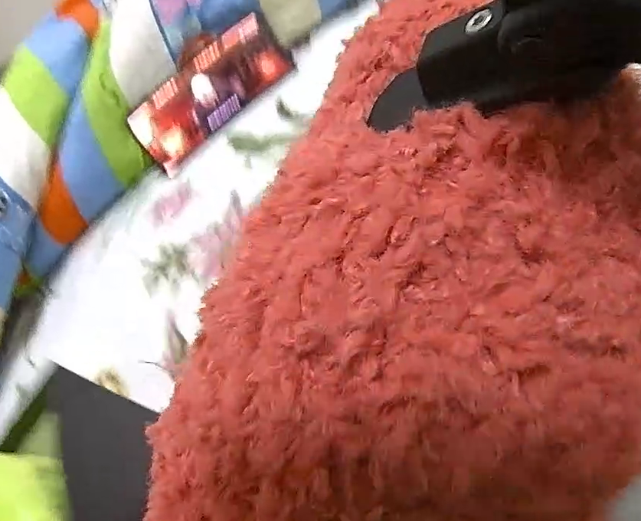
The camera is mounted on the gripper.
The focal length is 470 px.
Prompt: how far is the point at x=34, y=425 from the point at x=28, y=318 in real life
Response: A straight line from the point at x=28, y=318 to the point at x=34, y=425 would be 0.374 metres long.

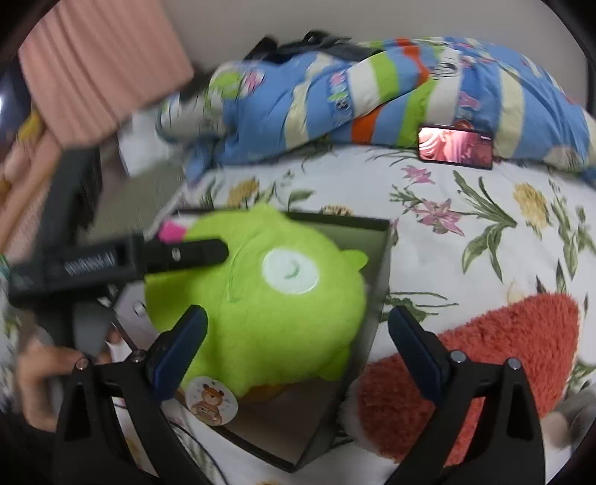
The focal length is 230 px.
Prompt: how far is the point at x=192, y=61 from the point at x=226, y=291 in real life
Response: A straight line from the point at x=226, y=291 to the point at x=192, y=61 would be 1.458 metres long.

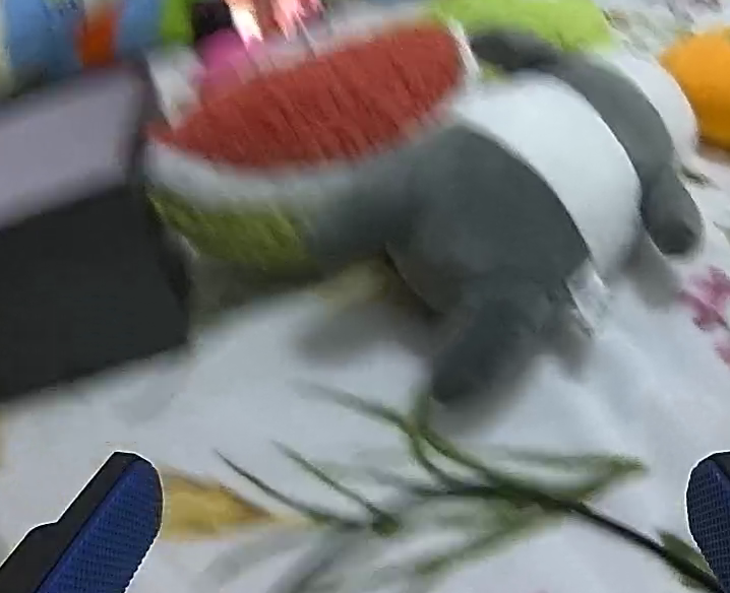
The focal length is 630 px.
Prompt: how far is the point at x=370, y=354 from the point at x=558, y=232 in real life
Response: A straight line from the point at x=558, y=232 to the point at x=370, y=354 would be 0.114 metres long.

